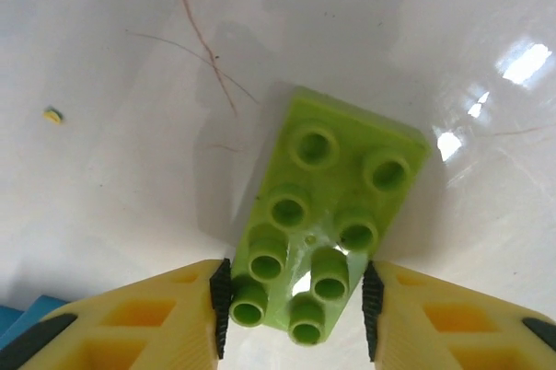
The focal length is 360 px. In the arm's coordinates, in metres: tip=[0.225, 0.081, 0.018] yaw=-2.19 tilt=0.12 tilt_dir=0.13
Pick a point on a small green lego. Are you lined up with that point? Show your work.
Small green lego: pixel (344, 165)
Where the gripper would land: (298, 278)
Gap right in the image ≈ 0.011 m
Gap up in the image ≈ 0.033 m
Image right, in the arm's axes = (cos(yaw), sin(yaw)) = (cos(-2.19), sin(-2.19)) = (-0.580, -0.814)
Image up, in the arm's axes = (-sin(yaw), cos(yaw)) = (0.814, -0.580)
Move = gap right * image right + gap up * image up = 0.011 * (-0.580, -0.814) + 0.033 * (0.814, -0.580) = (0.020, -0.028) m
New position = tip + move = (0.225, 0.081) + (0.020, -0.028) = (0.245, 0.053) m
Length of the move = sqrt(0.020^2 + (-0.028)^2) = 0.034 m
Lined up (within 0.02 m)? 0.034 >= 0.02, so no
